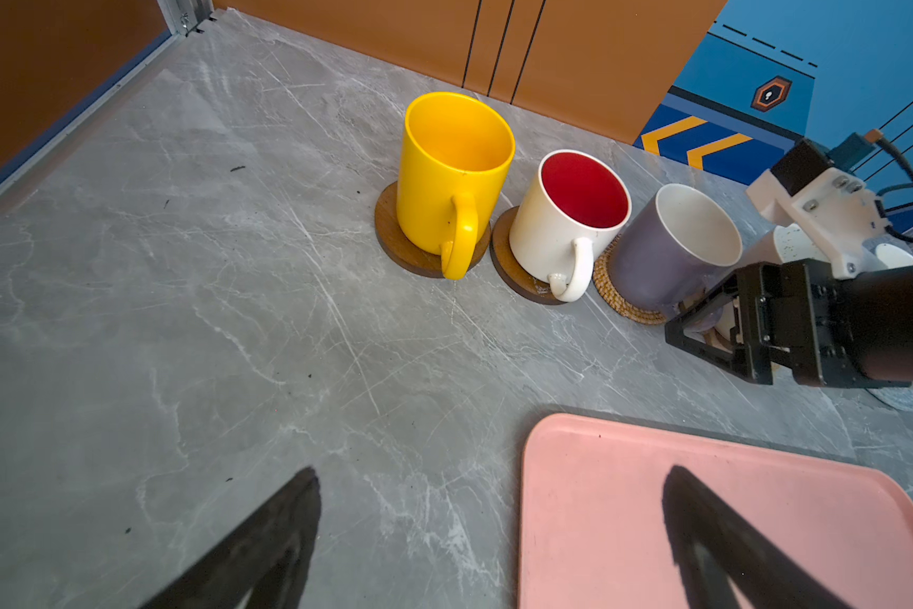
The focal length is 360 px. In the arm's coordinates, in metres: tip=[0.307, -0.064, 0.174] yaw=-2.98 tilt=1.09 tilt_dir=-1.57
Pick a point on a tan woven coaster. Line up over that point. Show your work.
Tan woven coaster: at (614, 298)
Where the gripper would land: (412, 526)
Offset right in the picture: about 0.179 m
Offset up in the picture: about 0.184 m
Picture right, in the arm's axes = (cos(yaw), sin(yaw)) = (cos(-2.98), sin(-2.98)) = (-0.987, -0.161)
Picture up, in the arm's axes = (-sin(yaw), cos(yaw)) = (0.161, -0.987)
Move = offset right * picture right + offset up * picture up = 0.179 * (-0.987, -0.161) + 0.184 * (0.161, -0.987) = (-0.147, -0.210) m
Target = tip + move = (0.307, -0.064) + (-0.147, -0.210) = (0.160, -0.274) m
Distance to move = sqrt((-0.147)^2 + (-0.210)^2) = 0.256 m
Lined up before the move (within 0.02 m)? 0.256 >= 0.02, so no
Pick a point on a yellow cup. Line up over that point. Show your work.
Yellow cup: at (455, 173)
Where the gripper would land: (412, 526)
Offset right in the picture: about -0.008 m (measured parallel to the ground, though from here the point appears right of the landing spot)
Offset up in the picture: about 0.178 m
Picture right, in the arm's axes = (cos(yaw), sin(yaw)) = (cos(-2.98), sin(-2.98)) = (-0.987, -0.161)
Picture up, in the arm's axes = (-sin(yaw), cos(yaw)) = (0.161, -0.987)
Move = offset right * picture right + offset up * picture up = -0.008 * (-0.987, -0.161) + 0.178 * (0.161, -0.987) = (0.037, -0.174) m
Target = tip + move = (0.307, -0.064) + (0.037, -0.174) = (0.344, -0.238) m
Distance to move = sqrt(0.037^2 + (-0.174)^2) = 0.178 m
Lined up before the move (within 0.02 m)? 0.178 >= 0.02, so no
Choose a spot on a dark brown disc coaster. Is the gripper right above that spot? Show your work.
Dark brown disc coaster: at (399, 244)
Where the gripper would land: (412, 526)
Offset right in the picture: about -0.036 m
Offset up in the picture: about 0.193 m
Picture right, in the arm's axes = (cos(yaw), sin(yaw)) = (cos(-2.98), sin(-2.98)) = (-0.987, -0.161)
Picture up, in the arm's axes = (-sin(yaw), cos(yaw)) = (0.161, -0.987)
Move = offset right * picture right + offset up * picture up = -0.036 * (-0.987, -0.161) + 0.193 * (0.161, -0.987) = (0.067, -0.185) m
Target = tip + move = (0.307, -0.064) + (0.067, -0.185) = (0.374, -0.249) m
Distance to move = sqrt(0.067^2 + (-0.185)^2) = 0.197 m
Lined up (within 0.02 m)? 0.197 >= 0.02, so no
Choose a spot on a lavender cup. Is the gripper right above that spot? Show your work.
Lavender cup: at (673, 251)
Where the gripper would land: (412, 526)
Offset right in the picture: about 0.182 m
Offset up in the picture: about 0.177 m
Picture right, in the arm's axes = (cos(yaw), sin(yaw)) = (cos(-2.98), sin(-2.98)) = (-0.987, -0.161)
Picture up, in the arm's axes = (-sin(yaw), cos(yaw)) = (0.161, -0.987)
Move = offset right * picture right + offset up * picture up = 0.182 * (-0.987, -0.161) + 0.177 * (0.161, -0.987) = (-0.151, -0.204) m
Target = tip + move = (0.307, -0.064) + (-0.151, -0.204) = (0.156, -0.268) m
Distance to move = sqrt((-0.151)^2 + (-0.204)^2) = 0.254 m
Lined up (within 0.02 m)? 0.254 >= 0.02, so no
